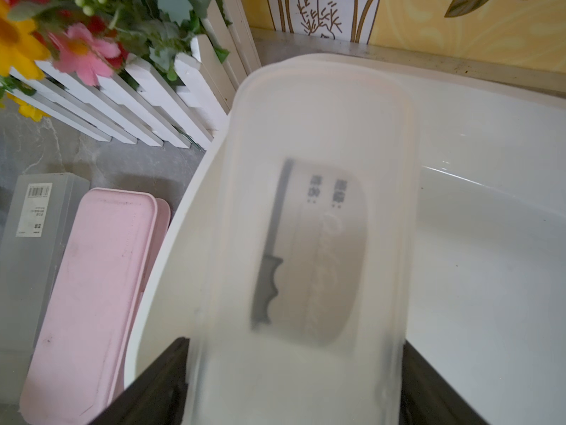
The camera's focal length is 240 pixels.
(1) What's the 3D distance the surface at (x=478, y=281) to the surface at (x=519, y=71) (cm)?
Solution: About 20.9 centimeters, straight-line.
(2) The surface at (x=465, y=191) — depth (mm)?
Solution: Somewhere near 212 millimeters.
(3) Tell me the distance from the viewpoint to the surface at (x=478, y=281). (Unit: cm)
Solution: Somewhere near 20.0 centimeters.
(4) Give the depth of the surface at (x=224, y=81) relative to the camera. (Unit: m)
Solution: Somewhere near 0.188 meters.
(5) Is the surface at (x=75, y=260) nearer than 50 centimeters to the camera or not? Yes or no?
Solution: yes
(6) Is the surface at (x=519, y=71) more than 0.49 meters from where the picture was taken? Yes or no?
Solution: no
